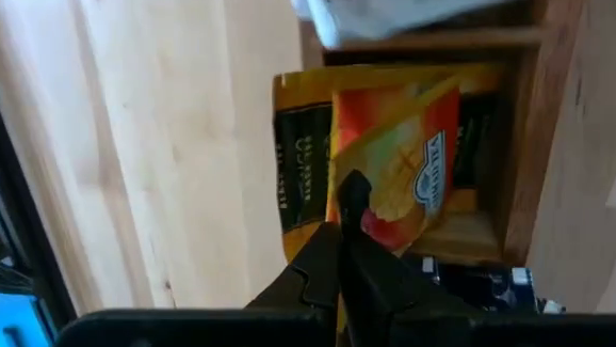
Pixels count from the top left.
The estimated depth of the surface at [536, 251] from the camera is 16.0 centimeters.
The depth of the surface at [356, 32] is 8.4 centimeters.
The Euclidean distance from the surface at [447, 182] to the orange tea packet at [396, 161] measures 2.9 centimeters.
For the surface at [447, 182] versus the surface at [205, 46], the deeper object is the surface at [205, 46].
